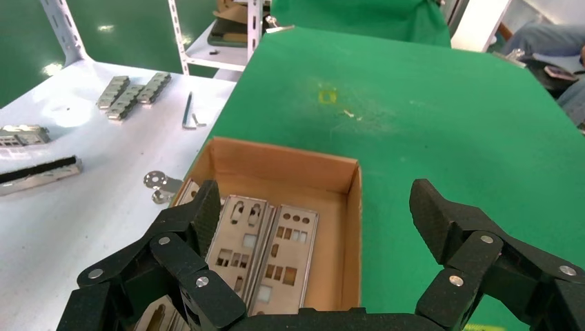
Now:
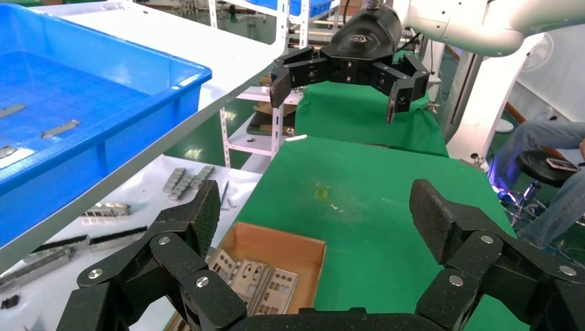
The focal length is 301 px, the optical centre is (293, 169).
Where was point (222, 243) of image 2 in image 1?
[191, 171]
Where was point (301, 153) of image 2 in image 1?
[290, 47]
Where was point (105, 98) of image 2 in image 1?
out of view
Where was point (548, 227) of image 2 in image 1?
hidden
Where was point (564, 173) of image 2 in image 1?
[562, 82]
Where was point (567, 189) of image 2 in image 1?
[568, 98]
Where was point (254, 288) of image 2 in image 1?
[254, 239]
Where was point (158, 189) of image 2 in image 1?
[90, 105]
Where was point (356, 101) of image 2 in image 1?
out of view
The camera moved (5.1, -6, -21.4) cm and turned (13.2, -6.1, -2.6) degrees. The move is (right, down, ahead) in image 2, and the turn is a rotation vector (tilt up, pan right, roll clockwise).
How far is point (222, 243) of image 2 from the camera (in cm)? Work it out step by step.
In image 1: (191, 171)
Lens distortion: small
Without the rotation = (191, 171) rotated by (-13.2, 6.1, 2.6) degrees = (222, 237)
Shift in y = 237 - 243 = -6 px, too small to triangulate
Estimated depth ≈ 52.2 cm
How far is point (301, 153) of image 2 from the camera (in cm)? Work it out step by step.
In image 1: (290, 47)
Lens distortion: small
Without the rotation = (290, 47) rotated by (-13.2, 6.1, 2.6) degrees = (325, 122)
Shift in y = 122 - 153 = -31 px
Pixels from centre = 122 - 169 = -47 px
Depth = (focal length · move down - pixels from centre · move ahead) / shift = (301 · (-6) - (-47) · (-21.4)) / (-31) = (-1806 - 1005.8) / (-31) = -2811.8 / (-31) = 90.7 cm
